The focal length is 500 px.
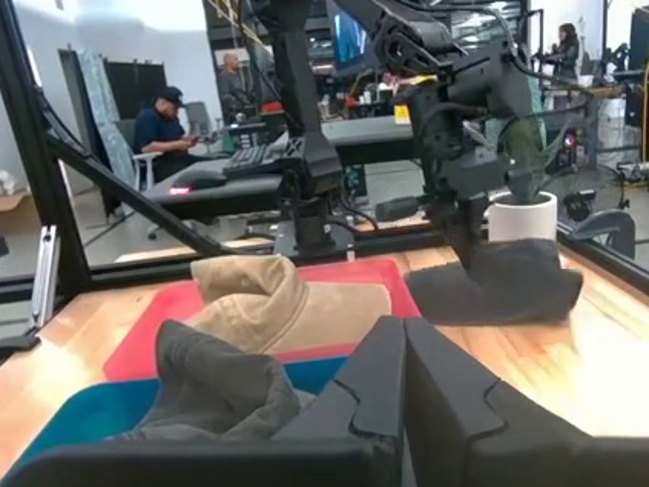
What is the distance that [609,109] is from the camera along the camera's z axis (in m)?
3.957

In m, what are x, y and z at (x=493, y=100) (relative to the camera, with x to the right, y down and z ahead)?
(0.168, -0.142, 0.485)

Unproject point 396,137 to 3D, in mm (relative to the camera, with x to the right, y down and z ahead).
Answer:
(159, -230, 1078)

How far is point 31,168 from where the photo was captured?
70.9 centimetres

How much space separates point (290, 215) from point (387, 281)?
309 millimetres

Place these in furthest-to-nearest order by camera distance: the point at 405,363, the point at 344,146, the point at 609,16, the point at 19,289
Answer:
1. the point at 609,16
2. the point at 344,146
3. the point at 19,289
4. the point at 405,363

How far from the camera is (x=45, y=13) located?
4388mm

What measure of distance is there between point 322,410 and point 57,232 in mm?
778

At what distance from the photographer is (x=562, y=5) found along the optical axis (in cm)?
417.8

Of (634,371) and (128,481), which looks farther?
(634,371)

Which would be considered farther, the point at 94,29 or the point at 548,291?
the point at 94,29

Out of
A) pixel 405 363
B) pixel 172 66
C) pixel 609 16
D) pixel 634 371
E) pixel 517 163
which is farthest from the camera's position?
pixel 172 66

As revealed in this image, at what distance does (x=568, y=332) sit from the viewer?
0.476m

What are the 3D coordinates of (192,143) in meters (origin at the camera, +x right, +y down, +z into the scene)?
(-0.996, -0.757, 3.865)

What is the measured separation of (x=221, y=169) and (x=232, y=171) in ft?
0.228

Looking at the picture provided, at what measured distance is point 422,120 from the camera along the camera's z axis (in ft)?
1.779

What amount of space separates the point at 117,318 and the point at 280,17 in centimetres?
45.0

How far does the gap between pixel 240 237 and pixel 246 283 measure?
50.3cm

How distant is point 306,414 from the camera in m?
0.064

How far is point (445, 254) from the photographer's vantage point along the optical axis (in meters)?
0.735

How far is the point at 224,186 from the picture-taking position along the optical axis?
111.8cm

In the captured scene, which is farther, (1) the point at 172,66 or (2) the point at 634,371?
(1) the point at 172,66

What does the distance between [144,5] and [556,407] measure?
4.975 metres
